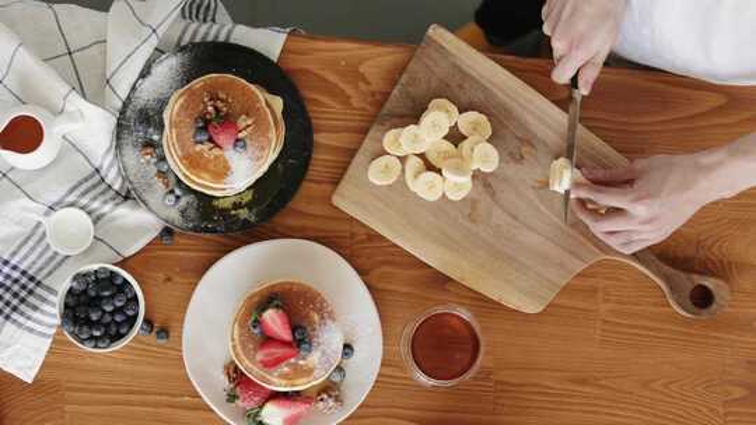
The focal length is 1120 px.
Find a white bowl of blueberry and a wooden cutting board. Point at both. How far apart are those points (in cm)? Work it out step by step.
White bowl of blueberry: pixel (101, 308), depth ≈ 127.8 cm
Wooden cutting board: pixel (501, 199), depth ≈ 135.8 cm
Offset in the image plane ≈ 48.4 cm
Depth offset = 135.8 − 127.8 = 8.0 cm
Straight-line distance = √(offset in the image plane² + depth offset²) = √(48.4² + 8.0²) = 49.1 cm
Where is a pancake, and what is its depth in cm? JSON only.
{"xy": [210, 155], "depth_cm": 131.5}
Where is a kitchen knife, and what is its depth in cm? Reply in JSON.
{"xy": [571, 139], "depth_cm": 133.4}
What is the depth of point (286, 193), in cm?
133.1
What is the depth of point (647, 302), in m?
1.360
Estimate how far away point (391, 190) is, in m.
1.347
